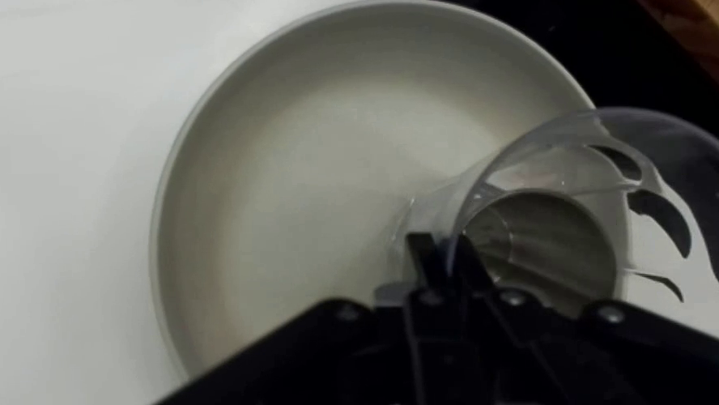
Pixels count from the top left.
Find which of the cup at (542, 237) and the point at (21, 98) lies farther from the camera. The point at (21, 98) sits farther back.
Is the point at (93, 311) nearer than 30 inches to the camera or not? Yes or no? yes
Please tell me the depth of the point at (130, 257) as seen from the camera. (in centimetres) That's 28.2 centimetres.
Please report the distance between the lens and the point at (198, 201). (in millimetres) Roughly 267 millimetres from the viewpoint.
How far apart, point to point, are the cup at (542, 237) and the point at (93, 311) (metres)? Roughly 0.206 metres in a straight line.
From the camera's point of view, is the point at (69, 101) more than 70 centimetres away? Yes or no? no
